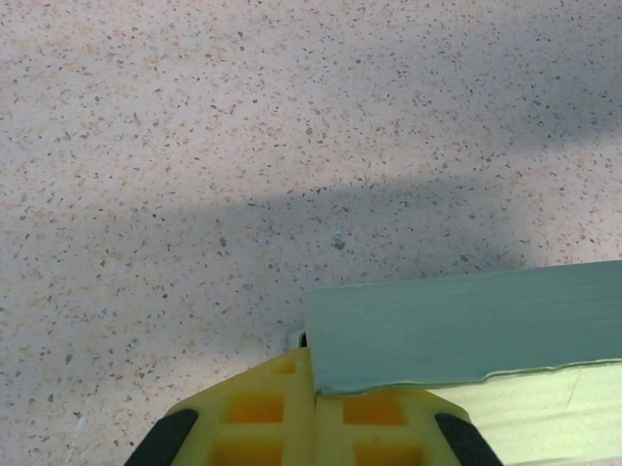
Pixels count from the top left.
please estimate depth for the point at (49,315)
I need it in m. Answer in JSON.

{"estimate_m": 0.192}

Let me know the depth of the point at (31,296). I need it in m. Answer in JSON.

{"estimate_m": 0.194}

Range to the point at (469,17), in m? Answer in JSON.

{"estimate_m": 0.266}

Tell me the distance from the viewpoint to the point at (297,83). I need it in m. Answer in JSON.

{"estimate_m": 0.241}

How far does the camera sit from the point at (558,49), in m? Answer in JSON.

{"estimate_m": 0.264}

